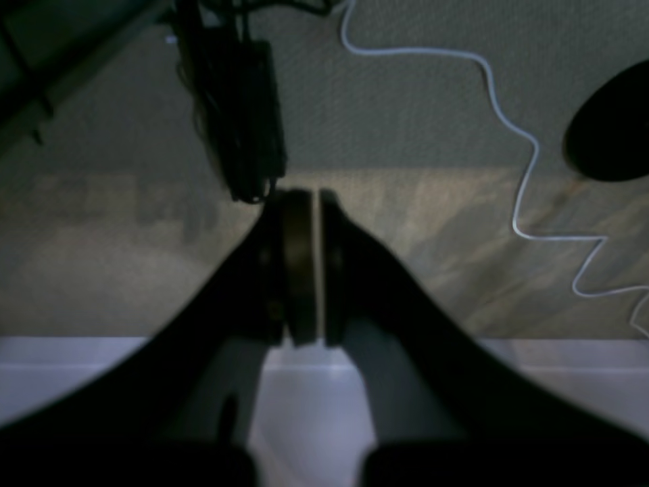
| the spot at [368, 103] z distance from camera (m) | 0.587 |
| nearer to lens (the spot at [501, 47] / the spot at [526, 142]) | spot at [501, 47] |
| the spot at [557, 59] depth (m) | 0.549 |
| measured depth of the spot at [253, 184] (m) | 0.669 |
